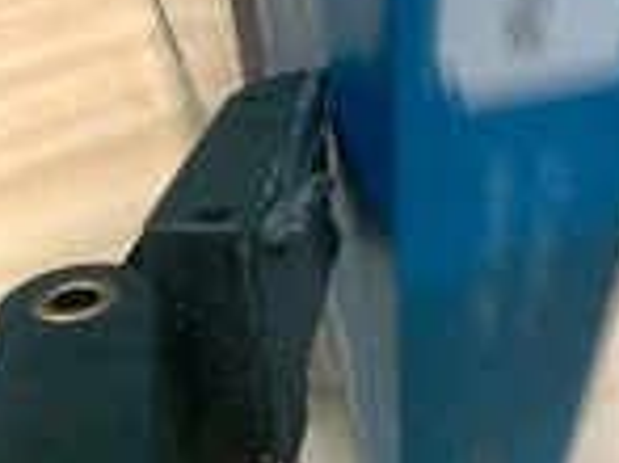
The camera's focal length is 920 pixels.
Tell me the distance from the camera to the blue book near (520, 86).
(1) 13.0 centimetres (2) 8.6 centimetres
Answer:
(2) 8.6 centimetres
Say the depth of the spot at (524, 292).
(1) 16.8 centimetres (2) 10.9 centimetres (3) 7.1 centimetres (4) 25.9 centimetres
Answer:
(2) 10.9 centimetres
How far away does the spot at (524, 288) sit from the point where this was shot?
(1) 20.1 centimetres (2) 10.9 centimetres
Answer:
(2) 10.9 centimetres
